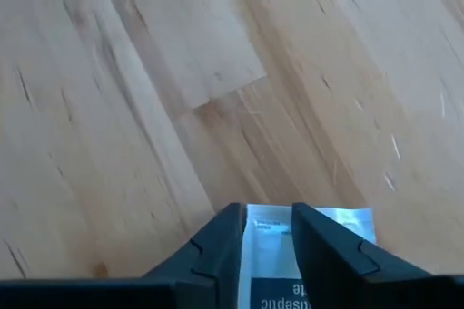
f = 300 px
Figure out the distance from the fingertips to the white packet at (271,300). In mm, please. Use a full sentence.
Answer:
Measured at the fingertips, my distance to the white packet at (271,300) is 29 mm.
